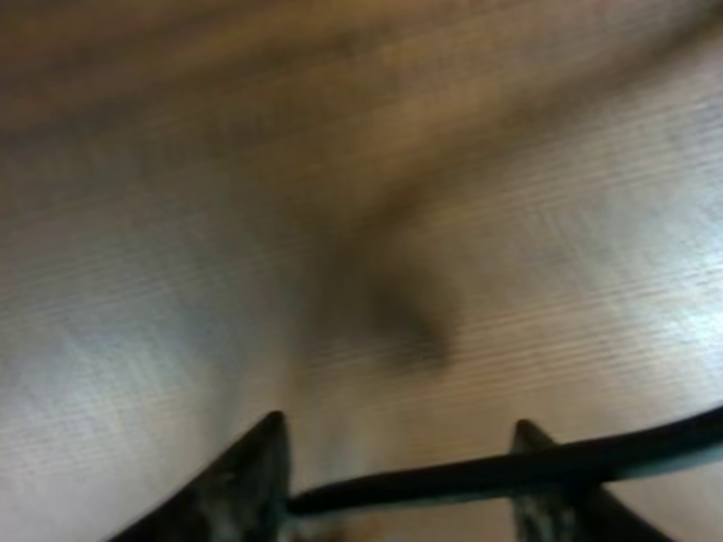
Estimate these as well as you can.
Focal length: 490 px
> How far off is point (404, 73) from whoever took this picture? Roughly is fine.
0.09 m
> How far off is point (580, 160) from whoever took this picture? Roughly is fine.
0.09 m
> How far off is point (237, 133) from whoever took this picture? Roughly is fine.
0.10 m
